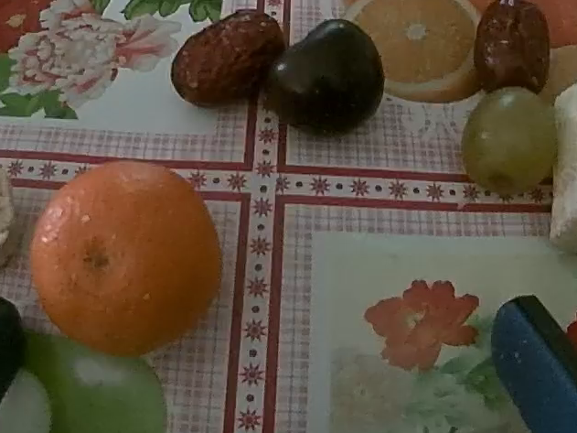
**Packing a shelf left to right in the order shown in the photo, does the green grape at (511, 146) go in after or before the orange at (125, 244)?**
after

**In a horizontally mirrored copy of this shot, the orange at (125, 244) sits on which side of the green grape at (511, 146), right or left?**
right

